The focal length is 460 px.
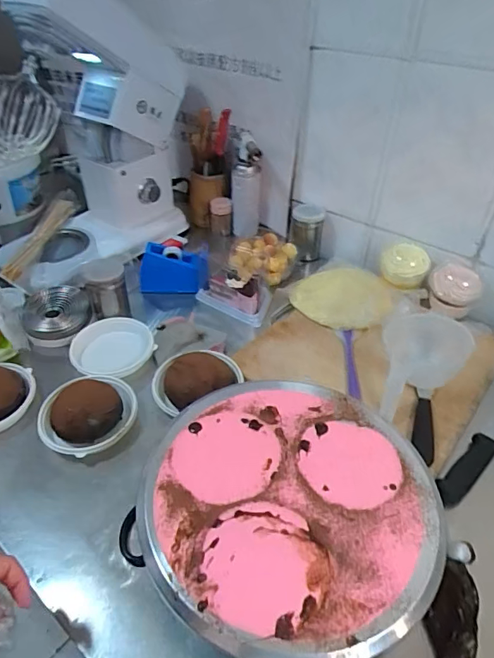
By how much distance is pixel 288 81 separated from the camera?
87.8 cm

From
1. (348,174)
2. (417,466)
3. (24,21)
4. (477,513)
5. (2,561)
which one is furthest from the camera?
(348,174)

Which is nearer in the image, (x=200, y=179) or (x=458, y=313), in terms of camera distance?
(x=458, y=313)

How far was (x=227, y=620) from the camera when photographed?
376mm

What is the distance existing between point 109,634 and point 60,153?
1.207 metres

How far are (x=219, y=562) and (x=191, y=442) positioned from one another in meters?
0.128

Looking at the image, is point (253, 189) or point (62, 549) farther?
point (253, 189)

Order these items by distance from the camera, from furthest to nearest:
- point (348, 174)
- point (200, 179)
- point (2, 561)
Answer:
point (200, 179) > point (348, 174) > point (2, 561)

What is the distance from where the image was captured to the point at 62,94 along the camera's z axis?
3.859ft

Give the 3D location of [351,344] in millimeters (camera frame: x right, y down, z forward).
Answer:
(174, 26, 777)

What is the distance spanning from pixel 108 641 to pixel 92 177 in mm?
831

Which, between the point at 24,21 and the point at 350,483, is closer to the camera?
the point at 350,483

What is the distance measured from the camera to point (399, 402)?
2.198 ft

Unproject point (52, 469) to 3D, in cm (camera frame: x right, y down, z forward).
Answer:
(-26.6, 19.1, 62.3)

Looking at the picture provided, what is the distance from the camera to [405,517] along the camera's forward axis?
1.462ft

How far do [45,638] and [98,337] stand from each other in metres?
0.821

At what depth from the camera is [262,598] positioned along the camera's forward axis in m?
0.389

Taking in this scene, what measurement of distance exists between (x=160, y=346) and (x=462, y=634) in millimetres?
538

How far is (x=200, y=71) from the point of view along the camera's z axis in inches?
36.82

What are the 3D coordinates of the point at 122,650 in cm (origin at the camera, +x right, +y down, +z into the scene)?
(-12.7, 32.6, 47.3)

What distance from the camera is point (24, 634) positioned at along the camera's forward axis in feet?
3.643

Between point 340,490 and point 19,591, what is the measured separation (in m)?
0.313

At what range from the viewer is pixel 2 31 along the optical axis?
0.886m
